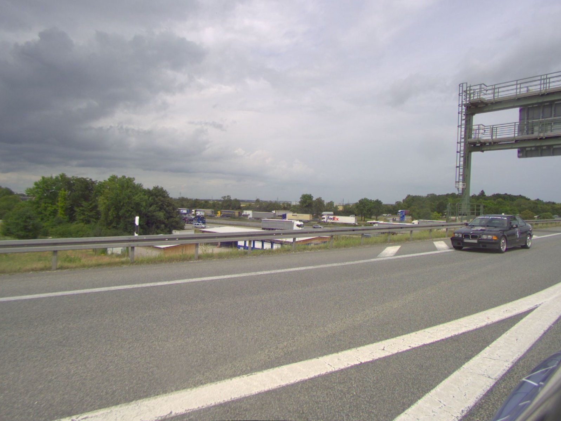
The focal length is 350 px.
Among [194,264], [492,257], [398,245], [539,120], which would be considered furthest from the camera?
[539,120]

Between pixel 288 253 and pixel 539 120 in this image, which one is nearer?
pixel 288 253

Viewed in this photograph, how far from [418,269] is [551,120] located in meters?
23.3

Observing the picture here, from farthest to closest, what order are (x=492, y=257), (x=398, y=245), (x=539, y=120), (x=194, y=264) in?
(x=539, y=120) → (x=398, y=245) → (x=492, y=257) → (x=194, y=264)

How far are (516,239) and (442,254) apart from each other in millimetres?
3838

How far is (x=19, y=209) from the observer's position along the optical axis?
241 ft

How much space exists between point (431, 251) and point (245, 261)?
6.82 m

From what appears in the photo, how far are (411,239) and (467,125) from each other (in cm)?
1427

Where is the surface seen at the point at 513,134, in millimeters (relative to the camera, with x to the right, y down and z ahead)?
(16482, -5211, 26061)

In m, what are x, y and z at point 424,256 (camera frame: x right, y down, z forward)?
(4.45, 1.39, 11.27)

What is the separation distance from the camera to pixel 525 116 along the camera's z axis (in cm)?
2674

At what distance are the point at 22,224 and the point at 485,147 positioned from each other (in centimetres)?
8542

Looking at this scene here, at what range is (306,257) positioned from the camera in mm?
10808

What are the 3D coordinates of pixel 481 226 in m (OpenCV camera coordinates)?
(7.51, 0.58, 13.70)

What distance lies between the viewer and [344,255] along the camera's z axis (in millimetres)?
11421

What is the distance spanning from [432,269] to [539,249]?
7.38 meters

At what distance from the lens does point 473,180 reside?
28692mm

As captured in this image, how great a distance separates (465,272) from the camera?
8491 millimetres

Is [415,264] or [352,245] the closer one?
[415,264]

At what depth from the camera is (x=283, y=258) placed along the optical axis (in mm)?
10487

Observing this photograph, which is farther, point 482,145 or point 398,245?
point 482,145

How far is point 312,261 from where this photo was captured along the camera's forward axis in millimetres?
9978

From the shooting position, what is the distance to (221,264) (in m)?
9.46
